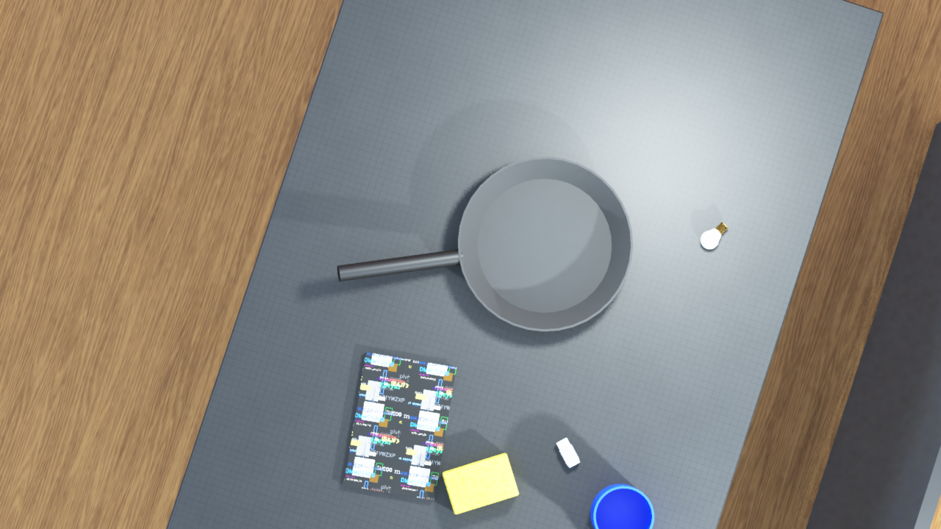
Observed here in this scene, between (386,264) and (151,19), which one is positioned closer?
(386,264)

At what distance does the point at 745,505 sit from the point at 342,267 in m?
1.215

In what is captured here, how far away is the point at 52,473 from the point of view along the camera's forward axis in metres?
4.601

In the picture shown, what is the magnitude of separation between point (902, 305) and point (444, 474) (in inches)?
39.61

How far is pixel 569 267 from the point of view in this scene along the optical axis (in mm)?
3719

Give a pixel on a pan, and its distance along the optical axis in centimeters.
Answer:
[534, 245], 372.0 centimeters

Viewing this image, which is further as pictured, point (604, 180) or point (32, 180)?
point (32, 180)

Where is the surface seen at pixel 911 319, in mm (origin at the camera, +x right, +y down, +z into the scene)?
(686, 86, 4177)

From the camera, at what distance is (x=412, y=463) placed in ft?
12.137

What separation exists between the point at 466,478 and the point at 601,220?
0.403 meters

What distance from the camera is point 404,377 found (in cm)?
370.5

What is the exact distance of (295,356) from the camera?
3.717 meters

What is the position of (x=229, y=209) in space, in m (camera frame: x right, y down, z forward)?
(-0.415, -0.095, 4.623)

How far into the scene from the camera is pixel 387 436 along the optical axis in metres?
3.701

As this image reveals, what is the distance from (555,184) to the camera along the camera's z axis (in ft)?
12.220

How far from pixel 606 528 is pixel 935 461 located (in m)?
0.461

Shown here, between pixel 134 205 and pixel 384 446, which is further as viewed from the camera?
pixel 134 205

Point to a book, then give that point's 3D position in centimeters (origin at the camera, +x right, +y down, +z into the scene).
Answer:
[399, 426], at (-9.8, 22.3, 370.2)

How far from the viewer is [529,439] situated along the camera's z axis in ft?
12.175
